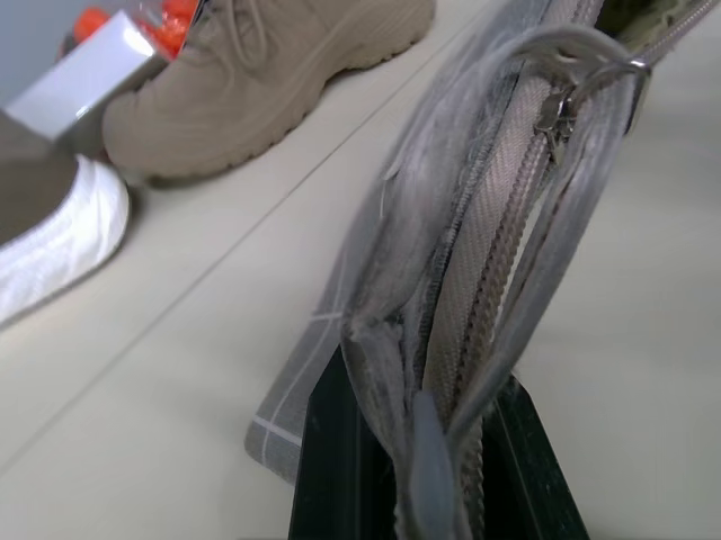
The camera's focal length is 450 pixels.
Measured from the camera, the pouch at pixel (450, 258) is 6.5 centimeters away.
Going straight from the pouch at pixel (450, 258) to the tan shoe at pixel (259, 79) covers 26.4 centimeters.
From where the picture was taken, pixel (118, 252) is about 28.2 centimeters away.
The distance from the camera to the tan shoe at pixel (259, 79) comes out to 28.6 centimeters.
The distance from the camera to the zipper slider at pixel (558, 106) is 6.9 centimeters.
Looking through the camera, pixel (486, 135) is about 6.9 centimeters away.
From the camera's viewpoint, the farther of pixel (55, 143) and pixel (325, 381) is pixel (55, 143).
